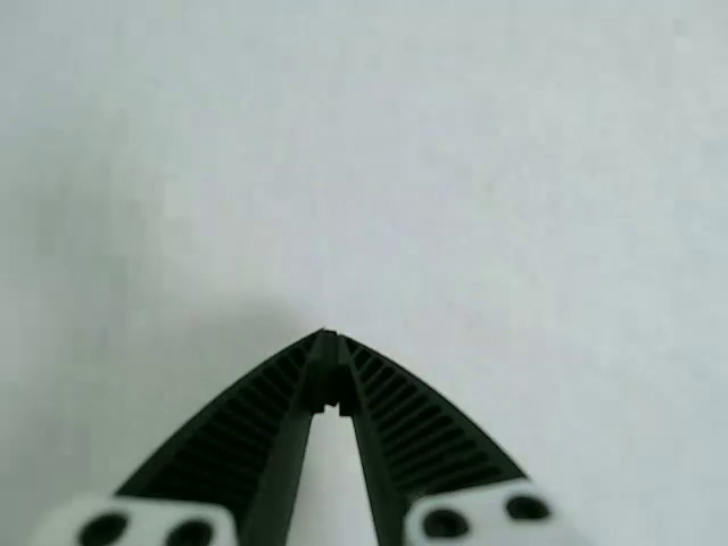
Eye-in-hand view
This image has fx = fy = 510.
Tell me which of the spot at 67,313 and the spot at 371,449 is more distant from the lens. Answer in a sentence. My answer is the spot at 67,313.
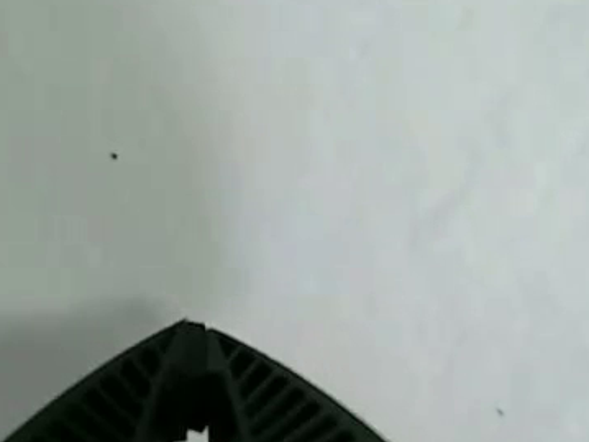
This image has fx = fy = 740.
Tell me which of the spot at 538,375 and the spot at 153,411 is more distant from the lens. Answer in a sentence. My answer is the spot at 538,375.
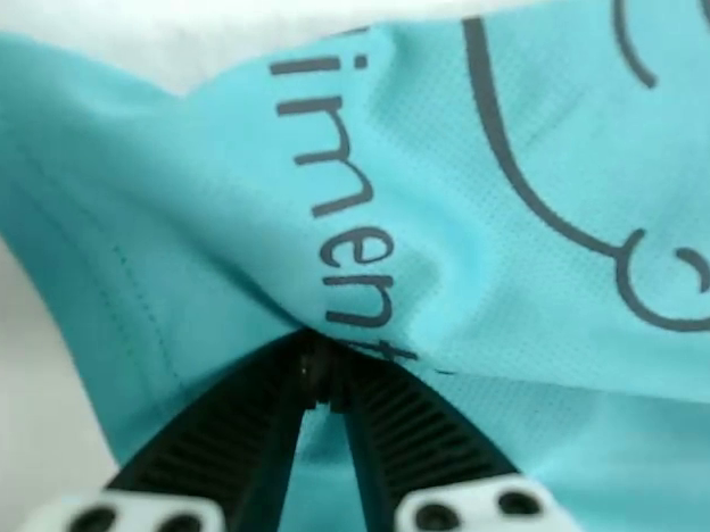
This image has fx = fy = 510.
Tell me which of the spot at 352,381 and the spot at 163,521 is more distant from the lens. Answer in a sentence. My answer is the spot at 352,381.
